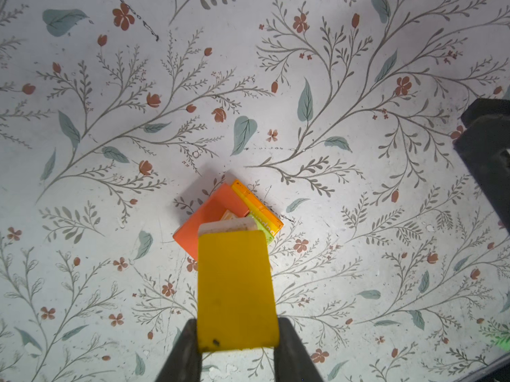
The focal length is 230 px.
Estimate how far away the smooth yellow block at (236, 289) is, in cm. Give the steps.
Actual size ~ 2.8 cm
Endpoints: (197, 293), (272, 287)
Size in the image = sqrt((272 - 197)**2 + (293 - 287)**2) = 75 px
Distance from the camera = focal length * actual size / size in the image = 230 * 2.8 / 75 = 8.6 cm
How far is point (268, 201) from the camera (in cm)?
21.5
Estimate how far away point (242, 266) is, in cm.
9.1
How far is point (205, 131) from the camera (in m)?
0.199
